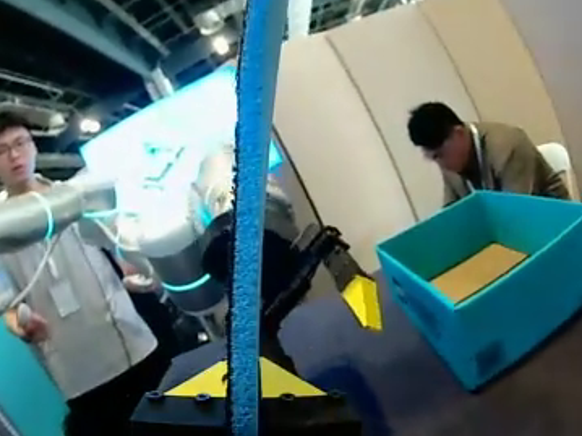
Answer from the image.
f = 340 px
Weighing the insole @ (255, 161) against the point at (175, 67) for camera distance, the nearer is the insole @ (255, 161).
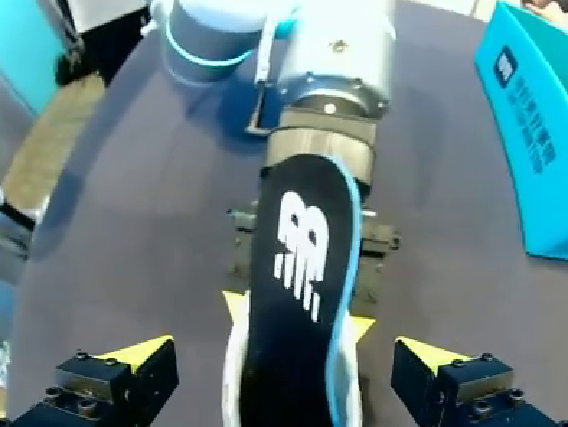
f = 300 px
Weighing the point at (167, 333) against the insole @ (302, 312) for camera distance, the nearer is the insole @ (302, 312).
